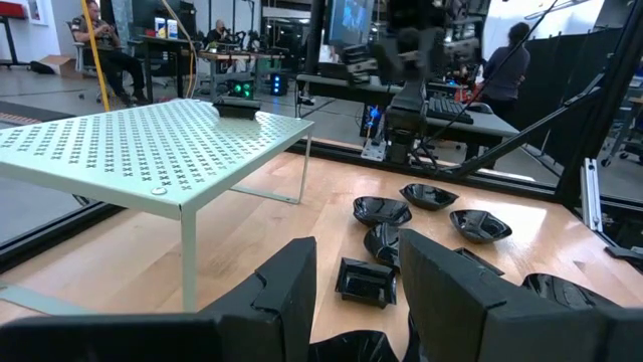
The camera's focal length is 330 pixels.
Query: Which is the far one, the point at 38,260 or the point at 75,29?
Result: the point at 75,29
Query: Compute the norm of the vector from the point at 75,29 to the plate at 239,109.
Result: approx. 4.711 m
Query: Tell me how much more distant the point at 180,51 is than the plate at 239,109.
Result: approx. 3.438 m
